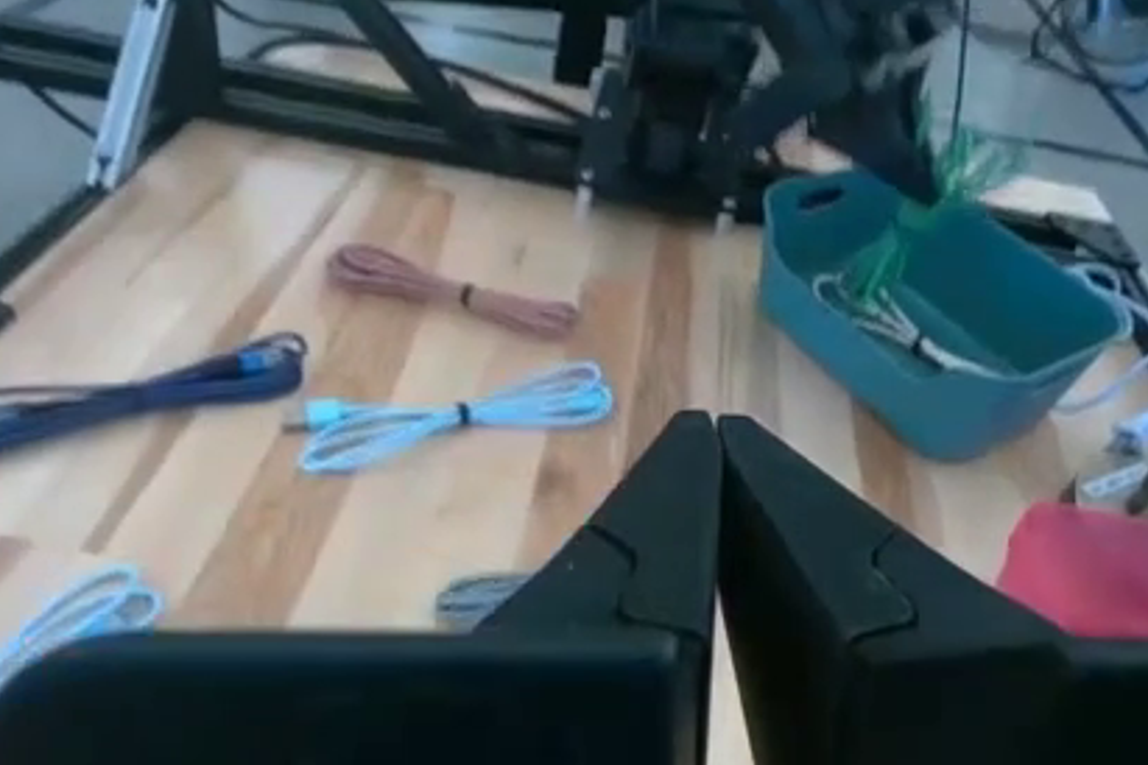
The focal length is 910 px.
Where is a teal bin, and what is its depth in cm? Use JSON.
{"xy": [937, 319], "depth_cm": 62.6}
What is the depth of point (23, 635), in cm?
35.6
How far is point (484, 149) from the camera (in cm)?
68.3
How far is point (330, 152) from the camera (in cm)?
67.8
